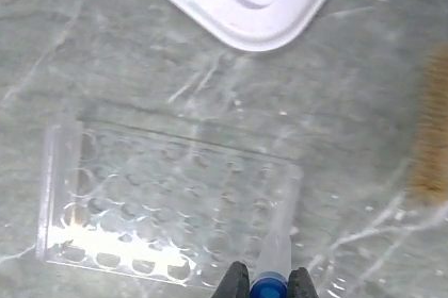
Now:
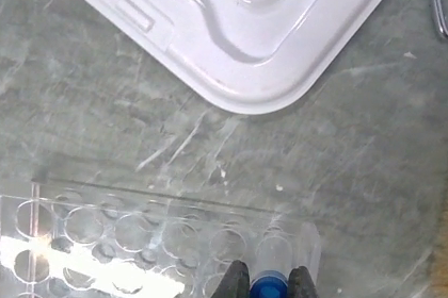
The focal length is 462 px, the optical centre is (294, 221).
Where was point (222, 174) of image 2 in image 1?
[236, 102]
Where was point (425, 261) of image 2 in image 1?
[402, 170]
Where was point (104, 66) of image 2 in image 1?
[140, 18]
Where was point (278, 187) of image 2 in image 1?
[282, 112]
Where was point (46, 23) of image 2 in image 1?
out of view
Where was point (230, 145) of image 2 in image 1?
[242, 79]
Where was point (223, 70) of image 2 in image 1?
[235, 16]
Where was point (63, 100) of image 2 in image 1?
[109, 47]
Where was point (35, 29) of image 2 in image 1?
out of view
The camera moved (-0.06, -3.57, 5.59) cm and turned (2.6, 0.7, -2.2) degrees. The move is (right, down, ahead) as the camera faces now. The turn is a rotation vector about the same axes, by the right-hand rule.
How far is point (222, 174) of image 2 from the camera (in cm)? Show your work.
Same point in image 1: (236, 102)
Lens distortion: small
Without the rotation = (236, 102) rotated by (-2.6, -0.7, 2.2) degrees = (235, 122)
Disparity in y = 122 - 174 = -52 px
Pixels from centre = 122 - 221 = -99 px
Depth = (focal length * move down - pixels from centre * move ahead) / disparity = (462 * (-3.57) - (-99) * 5.59) / (-52) = (-1649.34 - (-553.41)) / (-52) = -1095.93 / (-52) = 21.1 cm
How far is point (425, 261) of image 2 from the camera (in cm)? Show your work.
Same point in image 1: (402, 170)
Lens distortion: small
Without the rotation = (402, 170) rotated by (-2.6, -0.7, 2.2) degrees = (397, 195)
Disparity in y = 195 - 261 = -66 px
Pixels from centre = 195 - 221 = -26 px
Depth = (focal length * move down - pixels from centre * move ahead) / disparity = (462 * (-3.57) - (-26) * 5.59) / (-66) = (-1649.34 - (-145.34)) / (-66) = -1504 / (-66) = 22.8 cm
